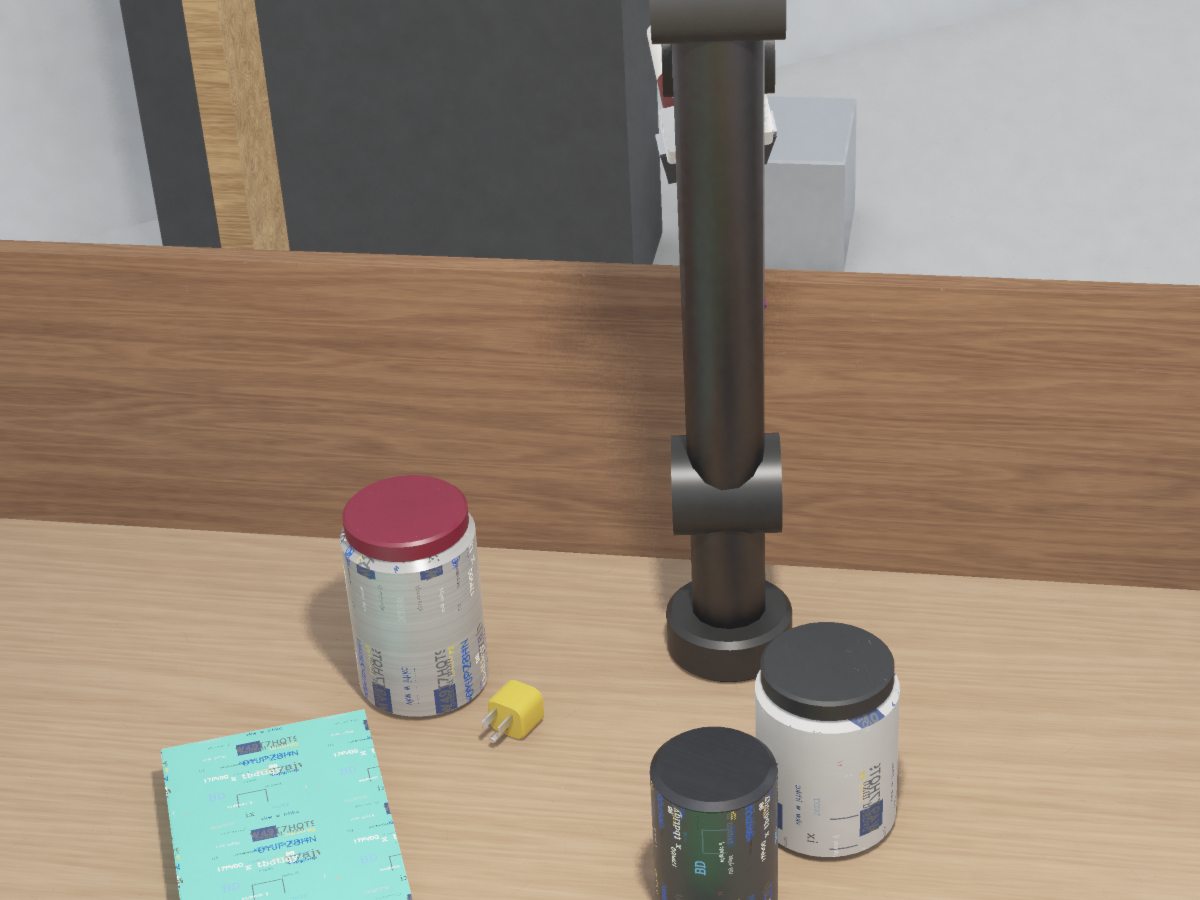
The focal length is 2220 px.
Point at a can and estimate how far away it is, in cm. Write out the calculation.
Position in the image: (714, 817)
Endpoints: (652, 812), (777, 812)
Size in the image = 777 - 652 = 125 px
True size ≈ 7.2 cm
Depth = focal length · true size / size in the image = 2220 · 7.2 / 125 = 127.9 cm
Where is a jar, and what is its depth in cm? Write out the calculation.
Position in the image: (830, 736)
Endpoints: (827, 622), (827, 856)
Size in the image = 856 - 622 = 234 px
True size ≈ 14.4 cm
Depth = focal length · true size / size in the image = 2220 · 14.4 / 234 = 136.6 cm
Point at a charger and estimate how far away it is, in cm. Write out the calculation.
Position in the image: (514, 710)
Endpoints: (495, 729), (536, 689)
Size in the image = √((536 - 495)² + (729 - 689)²) = 57 px
True size ≈ 3.9 cm
Depth = focal length · true size / size in the image = 2220 · 3.9 / 57 = 151.9 cm
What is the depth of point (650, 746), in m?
1.473
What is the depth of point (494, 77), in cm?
343.5
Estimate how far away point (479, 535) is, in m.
1.880
